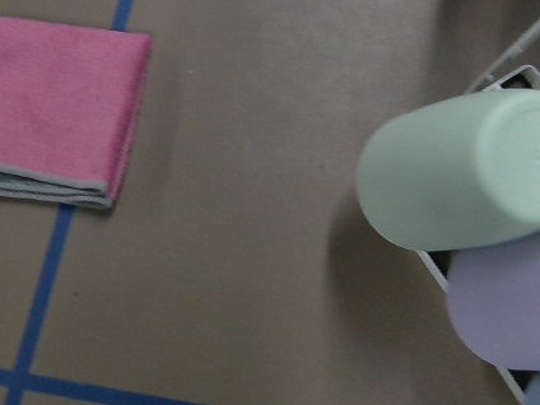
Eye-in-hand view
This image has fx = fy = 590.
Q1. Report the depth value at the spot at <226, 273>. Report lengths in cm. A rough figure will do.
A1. Approx. 39 centimeters.

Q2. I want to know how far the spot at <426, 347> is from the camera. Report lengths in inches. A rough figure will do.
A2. Approx. 15 inches.

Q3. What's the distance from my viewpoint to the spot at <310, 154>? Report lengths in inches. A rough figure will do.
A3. Approx. 16 inches.

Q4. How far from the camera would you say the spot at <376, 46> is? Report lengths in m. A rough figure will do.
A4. Approx. 0.41 meters.

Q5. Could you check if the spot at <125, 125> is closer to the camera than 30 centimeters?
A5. No.

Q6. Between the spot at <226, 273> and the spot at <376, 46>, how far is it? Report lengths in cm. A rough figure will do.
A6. Approx. 19 centimeters.

